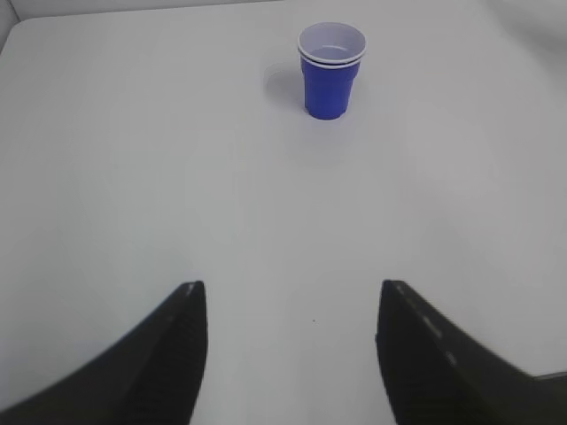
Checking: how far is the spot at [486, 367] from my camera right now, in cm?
7.6 centimetres
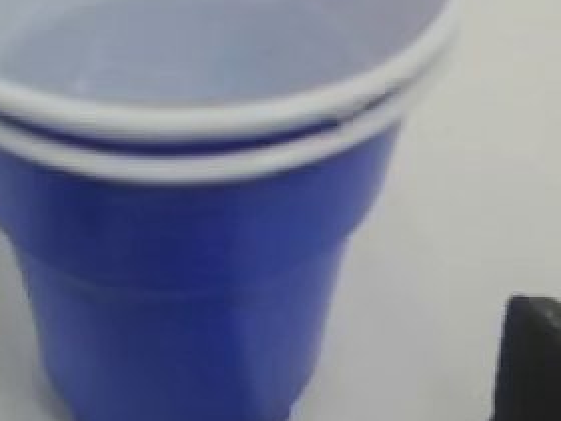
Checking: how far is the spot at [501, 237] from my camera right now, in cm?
19.9 centimetres
